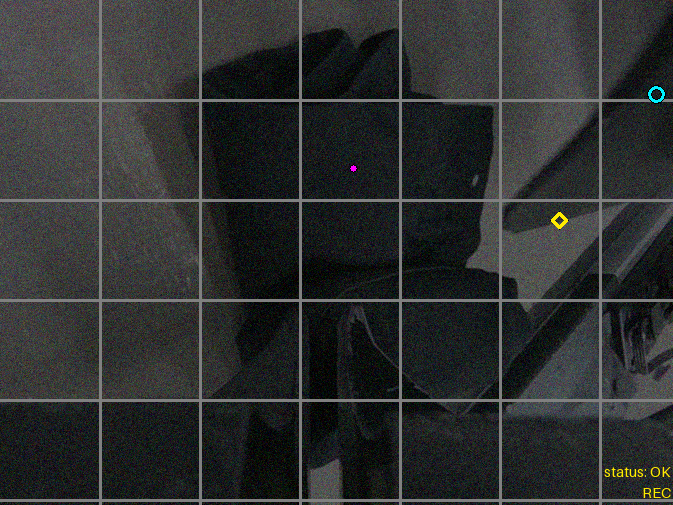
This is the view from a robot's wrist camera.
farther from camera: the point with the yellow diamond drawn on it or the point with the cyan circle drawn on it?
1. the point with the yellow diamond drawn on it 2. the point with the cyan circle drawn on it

1

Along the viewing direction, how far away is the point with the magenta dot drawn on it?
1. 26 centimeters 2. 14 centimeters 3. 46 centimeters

2

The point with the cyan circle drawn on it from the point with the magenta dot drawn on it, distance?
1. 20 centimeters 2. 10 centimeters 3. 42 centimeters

2

